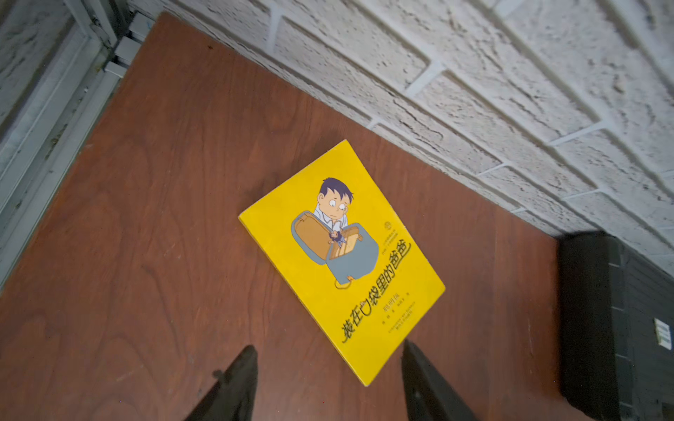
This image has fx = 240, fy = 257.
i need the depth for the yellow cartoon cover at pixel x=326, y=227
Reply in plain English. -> Along the camera's viewing axis, the yellow cartoon cover at pixel x=326, y=227 is 25.7 cm out.
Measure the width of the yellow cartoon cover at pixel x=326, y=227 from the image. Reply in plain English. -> The real-world width of the yellow cartoon cover at pixel x=326, y=227 is close to 15.1 cm.
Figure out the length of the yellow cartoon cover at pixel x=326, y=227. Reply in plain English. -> The longest visible dimension of the yellow cartoon cover at pixel x=326, y=227 is 21.7 cm.
